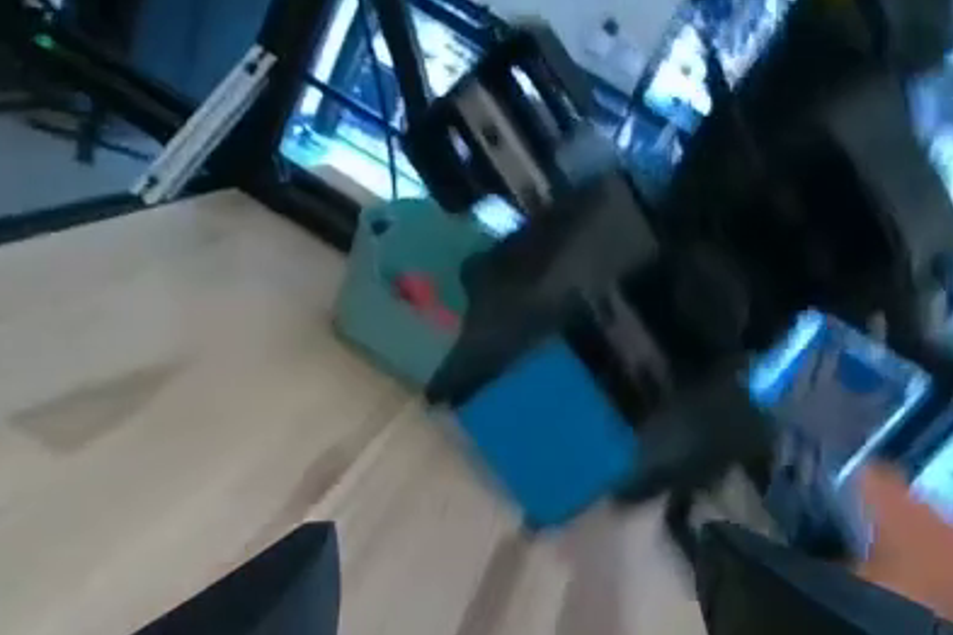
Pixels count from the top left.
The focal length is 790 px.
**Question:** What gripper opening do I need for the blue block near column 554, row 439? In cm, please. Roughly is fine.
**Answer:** roughly 3 cm

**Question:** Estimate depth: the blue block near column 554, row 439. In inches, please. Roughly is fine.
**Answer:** Estimated at 7 in.

